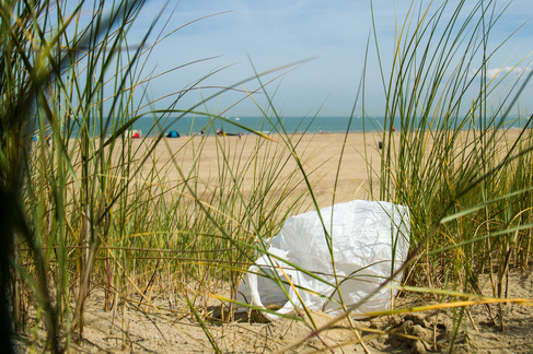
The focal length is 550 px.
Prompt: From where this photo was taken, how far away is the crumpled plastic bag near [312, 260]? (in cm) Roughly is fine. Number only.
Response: 111

